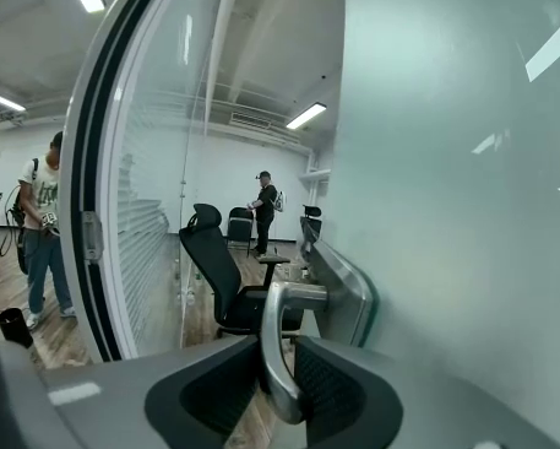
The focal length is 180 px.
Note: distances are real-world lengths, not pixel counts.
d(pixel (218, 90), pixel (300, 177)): 9 feet
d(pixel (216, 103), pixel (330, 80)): 8 feet
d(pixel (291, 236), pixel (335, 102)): 11 feet
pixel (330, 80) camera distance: 9 feet
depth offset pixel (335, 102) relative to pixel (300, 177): -6 feet
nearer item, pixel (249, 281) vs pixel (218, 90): pixel (249, 281)
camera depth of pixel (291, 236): 17 feet
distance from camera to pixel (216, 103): 12 feet
